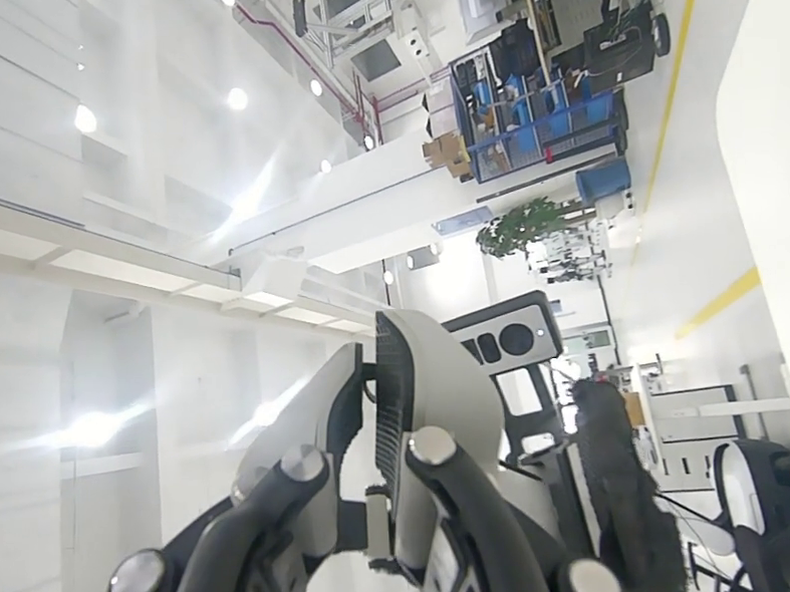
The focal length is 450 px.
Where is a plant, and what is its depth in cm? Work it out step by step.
Location: (525, 224)
Opposite edges: (482, 250), (560, 205)
Apparent span = √((560 − 482)² + (250 − 205)²) = 90 px
True span ≈ 109.3 cm
Depth = focal length × true span ÷ apparent span = 450 × 109.3 ÷ 90 = 546.5 cm
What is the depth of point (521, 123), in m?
4.558
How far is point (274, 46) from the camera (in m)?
6.804
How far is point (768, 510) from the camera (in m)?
2.072
